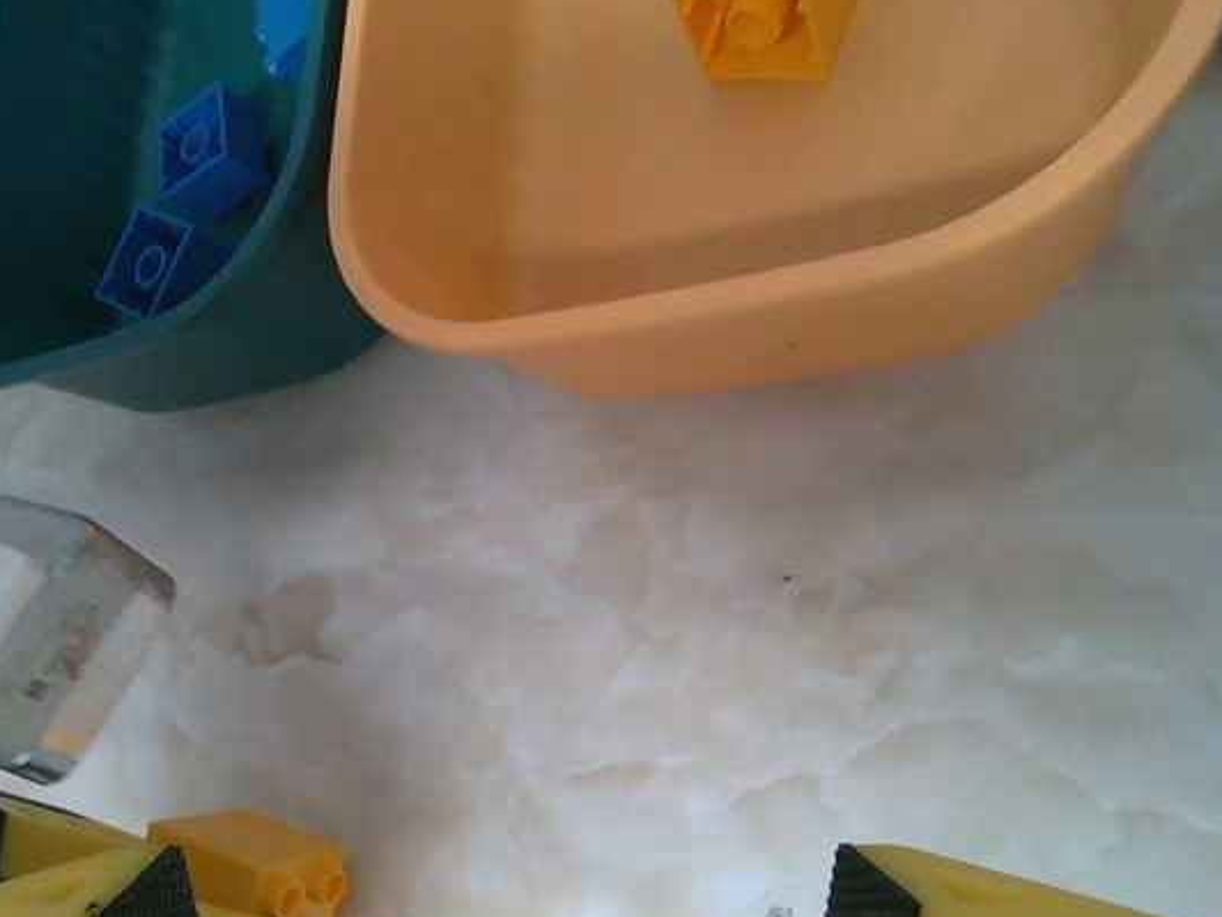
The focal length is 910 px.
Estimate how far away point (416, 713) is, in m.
0.242
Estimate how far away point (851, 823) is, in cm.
18.2
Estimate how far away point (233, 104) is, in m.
0.304
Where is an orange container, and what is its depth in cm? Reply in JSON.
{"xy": [570, 207], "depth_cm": 24.5}
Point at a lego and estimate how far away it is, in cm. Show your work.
Location: (214, 139)
Endpoints: (161, 183), (262, 123)
Size in pixels = √((262 − 161)² + (183 − 123)²) = 117 px
Physical size ≈ 4.0 cm
Depth = focal length × physical size ÷ size in pixels = 910 × 4.0 ÷ 117 = 31.1 cm
